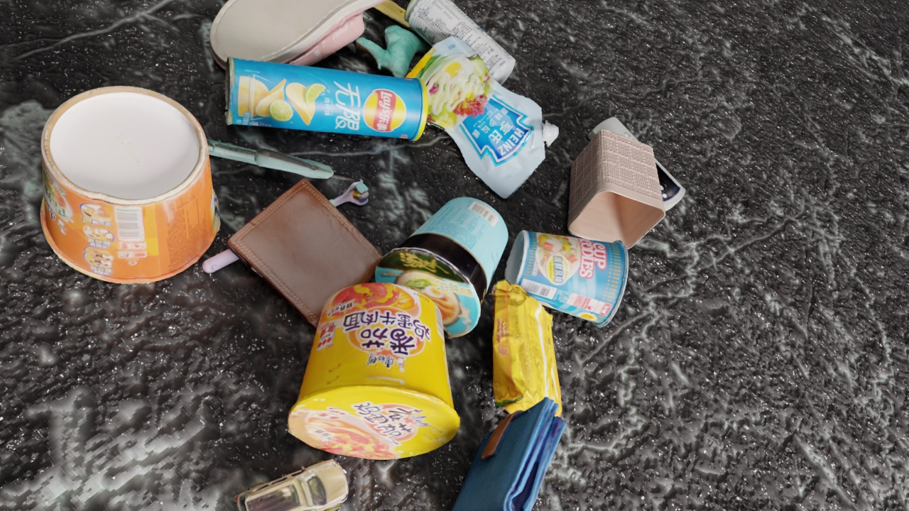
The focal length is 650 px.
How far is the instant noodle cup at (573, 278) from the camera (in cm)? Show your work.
Endpoints: (511, 248), (624, 289)
Real size ≈ 13.0 cm
Size in pixels = √((624 - 511)² + (289 - 248)²) = 120 px
Distance from the camera = focal length × real size / size in pixels = 650 × 13.0 / 120 = 70.4 cm
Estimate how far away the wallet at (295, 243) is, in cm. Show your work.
Endpoints: (280, 195), (366, 282)
Real size ≈ 11.8 cm
Size in pixels = √((366 - 280)² + (282 - 195)²) = 122 px
Distance from the camera = focal length × real size / size in pixels = 650 × 11.8 / 122 = 62.9 cm
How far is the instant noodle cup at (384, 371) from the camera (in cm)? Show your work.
Endpoints: (373, 282), (373, 460)
Real size ≈ 15.2 cm
Size in pixels = 460 - 282 = 178 px
Distance from the camera = focal length × real size / size in pixels = 650 × 15.2 / 178 = 55.5 cm
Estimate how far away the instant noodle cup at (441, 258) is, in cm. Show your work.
Endpoints: (492, 207), (425, 295)
Real size ≈ 11.2 cm
Size in pixels = √((492 - 425)² + (295 - 207)²) = 111 px
Distance from the camera = focal length × real size / size in pixels = 650 × 11.2 / 111 = 65.6 cm
